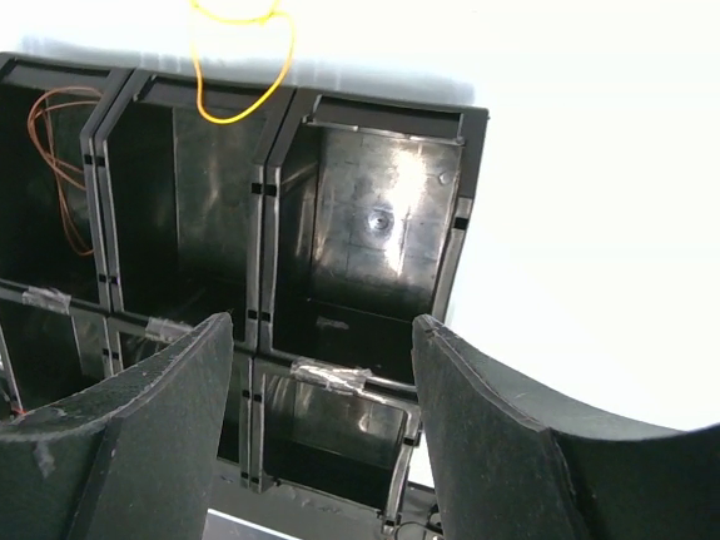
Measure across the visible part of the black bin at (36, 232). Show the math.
Actual size ≈ 17.7 cm
Edges: (25, 284), (43, 61)
Apparent size = √((43 - 25)² + (284 - 61)²) = 224 px
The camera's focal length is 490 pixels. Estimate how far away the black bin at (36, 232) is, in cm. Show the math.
Distance = focal length · actual size / apparent size = 490 · 17.7 / 224 = 38.7 cm
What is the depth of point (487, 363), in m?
0.102
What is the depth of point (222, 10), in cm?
34.1
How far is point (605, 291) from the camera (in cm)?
34.1
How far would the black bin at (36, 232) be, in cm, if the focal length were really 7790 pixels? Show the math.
Distance = focal length · actual size / apparent size = 7790 · 17.7 / 224 = 615.5 cm
